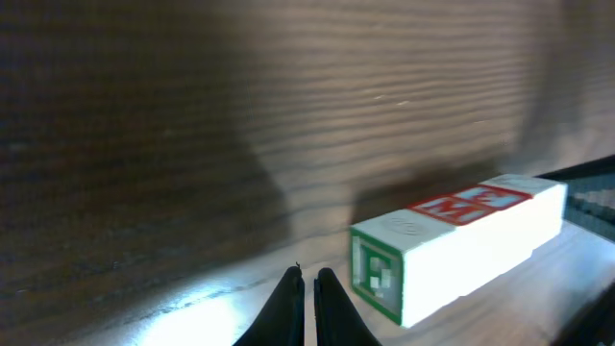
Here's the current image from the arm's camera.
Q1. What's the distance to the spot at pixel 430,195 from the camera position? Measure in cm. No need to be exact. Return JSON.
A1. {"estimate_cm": 15}

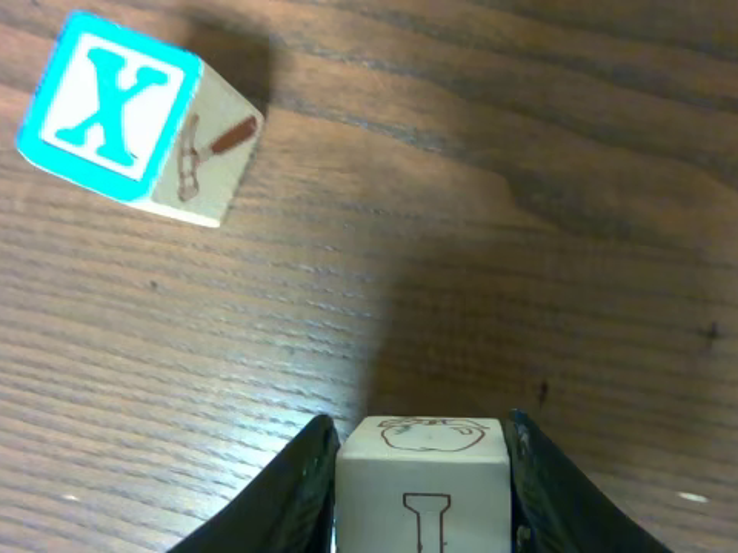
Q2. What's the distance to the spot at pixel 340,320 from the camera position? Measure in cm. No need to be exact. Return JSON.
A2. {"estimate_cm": 12}

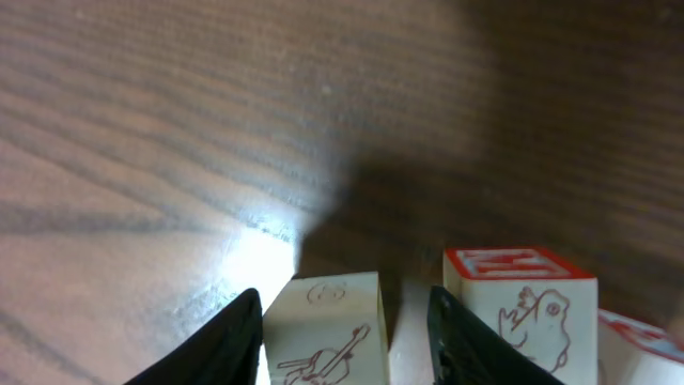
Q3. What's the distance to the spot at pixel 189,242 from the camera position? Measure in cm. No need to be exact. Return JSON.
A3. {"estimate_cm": 12}

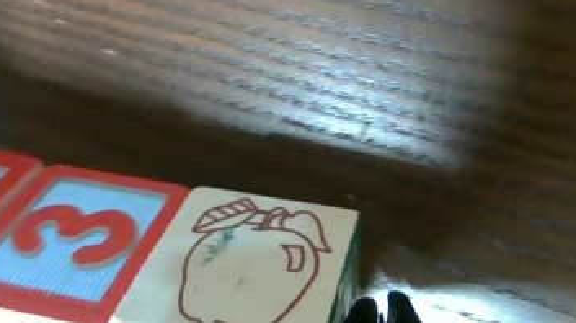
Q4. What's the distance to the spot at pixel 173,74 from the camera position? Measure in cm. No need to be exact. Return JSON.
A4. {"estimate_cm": 11}

